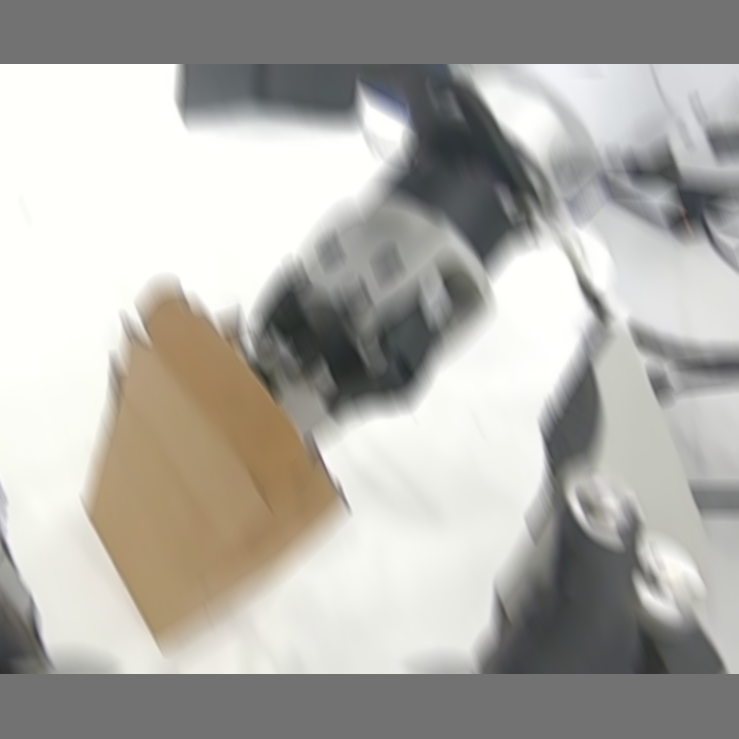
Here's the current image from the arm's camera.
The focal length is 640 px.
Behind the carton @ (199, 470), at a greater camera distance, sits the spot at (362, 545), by 16.8 centimetres.
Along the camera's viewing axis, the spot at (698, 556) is 9.2 centimetres out.
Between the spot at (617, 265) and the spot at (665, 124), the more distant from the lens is the spot at (617, 265).
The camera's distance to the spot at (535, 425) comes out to 51.5 centimetres.
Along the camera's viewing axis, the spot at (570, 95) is 23.9 centimetres out.
